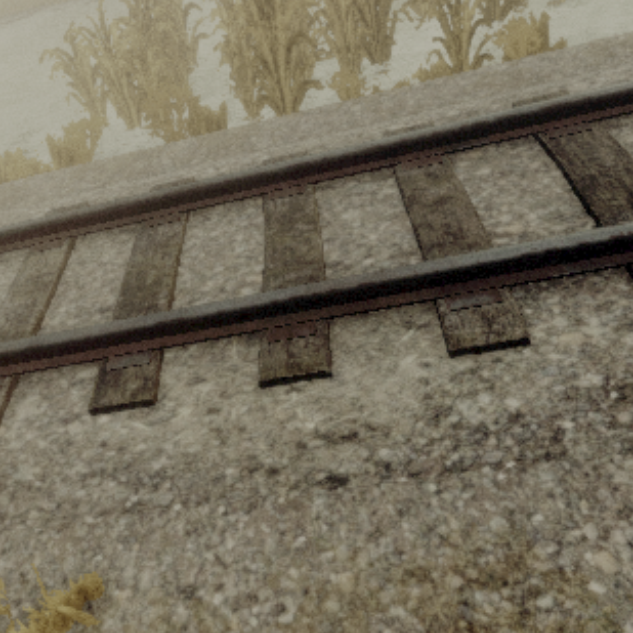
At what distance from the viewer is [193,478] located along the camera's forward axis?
130 inches

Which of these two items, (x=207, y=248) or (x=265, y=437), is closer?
(x=265, y=437)

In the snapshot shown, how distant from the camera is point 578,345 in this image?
132 inches

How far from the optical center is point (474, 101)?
563 centimetres

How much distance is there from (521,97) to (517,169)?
1.08 m

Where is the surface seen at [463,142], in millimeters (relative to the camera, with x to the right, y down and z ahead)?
(1037, -1278, 4845)

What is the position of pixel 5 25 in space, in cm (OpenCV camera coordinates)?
(-819, -769, 1591)

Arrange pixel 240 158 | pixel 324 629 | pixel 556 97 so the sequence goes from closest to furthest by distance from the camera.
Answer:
pixel 324 629
pixel 556 97
pixel 240 158

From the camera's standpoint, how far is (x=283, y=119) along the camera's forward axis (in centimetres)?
637

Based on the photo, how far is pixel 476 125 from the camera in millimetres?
4742

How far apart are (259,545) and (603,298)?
6.99 feet

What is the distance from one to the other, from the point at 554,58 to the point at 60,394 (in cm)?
512

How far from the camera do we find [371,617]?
2732mm

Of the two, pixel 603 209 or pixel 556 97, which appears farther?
pixel 556 97

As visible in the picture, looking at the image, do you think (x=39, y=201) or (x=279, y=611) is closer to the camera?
(x=279, y=611)

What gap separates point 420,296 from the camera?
12.2 ft

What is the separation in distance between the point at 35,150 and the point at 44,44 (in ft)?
20.8

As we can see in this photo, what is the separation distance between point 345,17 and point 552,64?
2.77m

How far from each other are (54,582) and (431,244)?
109 inches

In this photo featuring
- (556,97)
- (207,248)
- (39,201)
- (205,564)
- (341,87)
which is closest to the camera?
(205,564)

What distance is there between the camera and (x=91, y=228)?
5.09 m

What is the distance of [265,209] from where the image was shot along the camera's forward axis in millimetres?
4787

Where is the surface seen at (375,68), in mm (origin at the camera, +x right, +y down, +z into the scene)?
(720, -3192, 8353)
